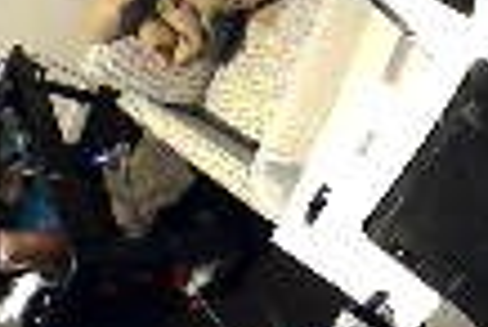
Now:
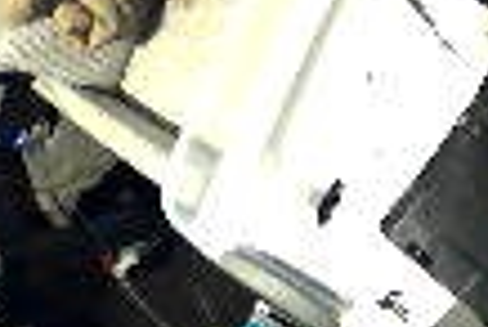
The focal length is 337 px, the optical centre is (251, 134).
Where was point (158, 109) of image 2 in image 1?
[240, 127]
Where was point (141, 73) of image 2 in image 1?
[222, 92]
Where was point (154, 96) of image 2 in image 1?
[235, 114]
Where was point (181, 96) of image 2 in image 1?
[261, 114]
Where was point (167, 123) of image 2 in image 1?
[248, 140]
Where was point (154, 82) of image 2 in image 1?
[235, 100]
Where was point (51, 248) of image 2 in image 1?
[126, 253]
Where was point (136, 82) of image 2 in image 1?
[218, 100]
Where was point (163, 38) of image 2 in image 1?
[244, 57]
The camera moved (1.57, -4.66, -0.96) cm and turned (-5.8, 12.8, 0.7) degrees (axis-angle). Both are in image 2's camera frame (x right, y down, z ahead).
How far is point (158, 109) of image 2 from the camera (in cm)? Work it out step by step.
In image 1: (240, 127)
Lens distortion: small
Without the rotation = (240, 127) rotated by (5.8, -12.8, -0.7) degrees = (162, 92)
Parallax in y = 92 - 109 = -17 px
Pixels from centre = 92 - 134 = -42 px
Depth = (focal length * move down - pixels from centre * move ahead) / parallax = (337 * (-4.66) - (-42) * (-0.96)) / (-17) = (-1570.42 - 40.32) / (-17) = -1610.74 / (-17) = 94.7 cm
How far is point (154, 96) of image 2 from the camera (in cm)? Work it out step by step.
In image 1: (235, 114)
Lens distortion: small
Without the rotation = (235, 114) rotated by (5.8, -12.8, -0.7) degrees = (156, 79)
Parallax in y = 79 - 96 = -17 px
Pixels from centre = 79 - 134 = -55 px
Depth = (focal length * move down - pixels from centre * move ahead) / parallax = (337 * (-4.66) - (-55) * (-0.96)) / (-17) = (-1570.42 - 52.8) / (-17) = -1623.22 / (-17) = 95.5 cm
